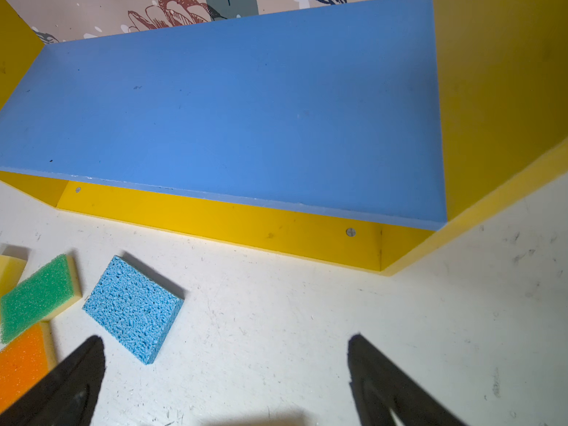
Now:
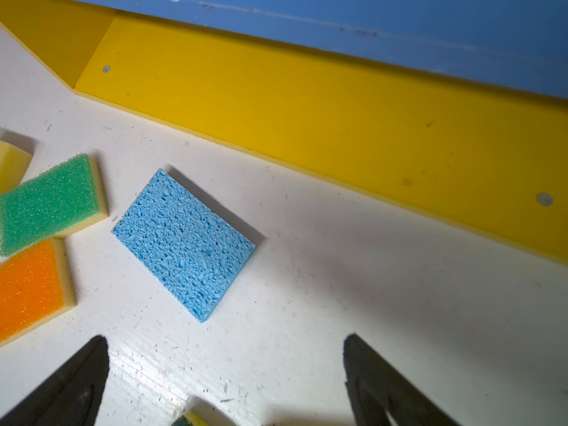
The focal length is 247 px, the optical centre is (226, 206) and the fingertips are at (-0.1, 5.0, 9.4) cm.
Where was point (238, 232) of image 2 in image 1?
[167, 292]
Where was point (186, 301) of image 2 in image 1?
[134, 350]
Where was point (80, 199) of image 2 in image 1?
[59, 288]
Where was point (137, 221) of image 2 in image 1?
[100, 297]
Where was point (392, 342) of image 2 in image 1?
[276, 351]
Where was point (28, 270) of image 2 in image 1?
[22, 350]
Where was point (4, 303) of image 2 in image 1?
[4, 380]
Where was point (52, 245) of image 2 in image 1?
[40, 327]
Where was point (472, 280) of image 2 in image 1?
[322, 295]
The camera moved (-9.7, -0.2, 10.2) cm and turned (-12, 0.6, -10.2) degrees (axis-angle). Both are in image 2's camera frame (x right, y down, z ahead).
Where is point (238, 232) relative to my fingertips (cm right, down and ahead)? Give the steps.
Same point in image 1: (167, 292)
Lens distortion: small
Corrected for the turn = (167, 292) rotated by (12, -0.6, 10.2) degrees = (158, 226)
Shift in x = 158 - 238 = -80 px
Pixels from centre = 158 - 226 = -68 px
Depth = (focal length * move right - pixels from centre * move ahead) / shift = (247 * (-9.7) - (-68) * 10.2) / (-80) = (-2395.9 - (-693.6)) / (-80) = -1702.3 / (-80) = 21.3 cm
Right of the camera ~ 1.0 cm
Down from the camera ~ 2.1 cm
Offset = (right, down, depth) - fingertips = (1.0, 2.1, 21.3) - (-0.1, 5.0, 9.4) = (1.1, -2.9, 11.9) cm
Would the fingertips close on that exact spot? no
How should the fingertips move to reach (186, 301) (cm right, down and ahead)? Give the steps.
Same point in image 1: (134, 350)
Lens distortion: small
Corrected for the turn = (134, 350) rotated by (12, -0.6, 10.2) degrees = (121, 271)
Shift in x = 121 - 186 = -65 px
Pixels from centre = 121 - 226 = -105 px
Depth = (focal length * move right - pixels from centre * move ahead) / shift = (247 * (-9.7) - (-105) * 10.2) / (-65) = (-2395.9 - (-1071)) / (-65) = -1324.9 / (-65) = 20.4 cm
Right of the camera ~ -3.3 cm
Down from the camera ~ 7.4 cm
Offset = (right, down, depth) - fingertips = (-3.3, 7.4, 20.4) - (-0.1, 5.0, 9.4) = (-3.2, 2.4, 11.0) cm
Would the fingertips close on that exact spot? no
